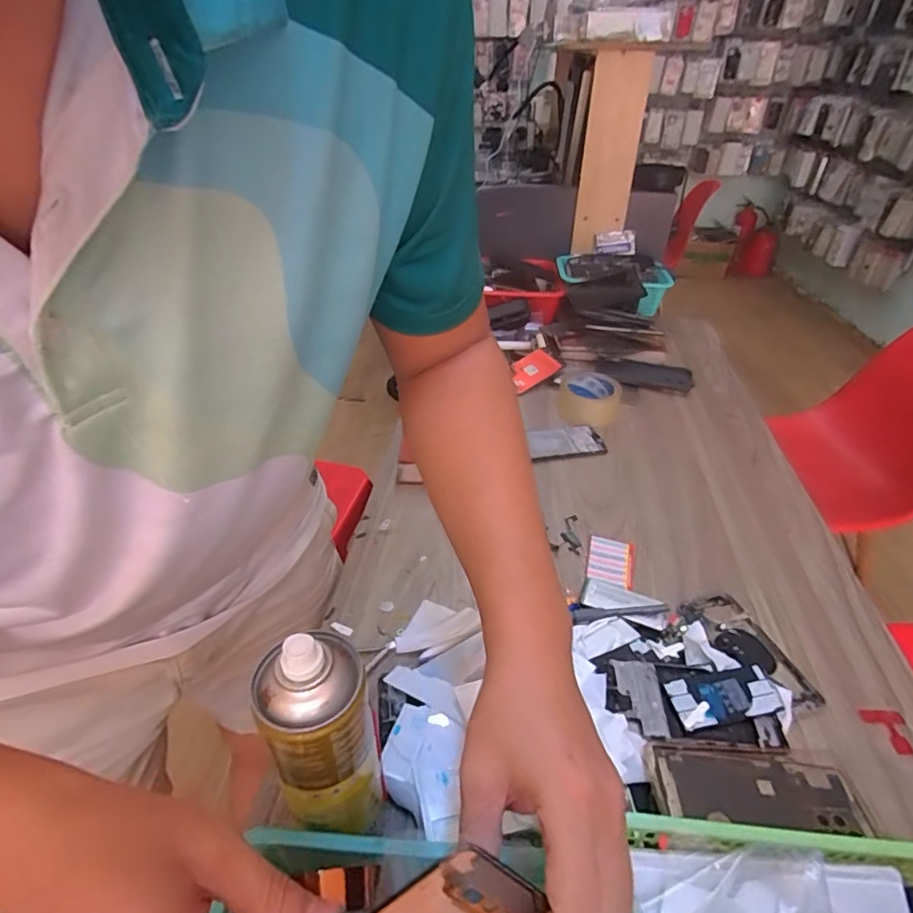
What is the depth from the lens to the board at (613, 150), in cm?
112.8
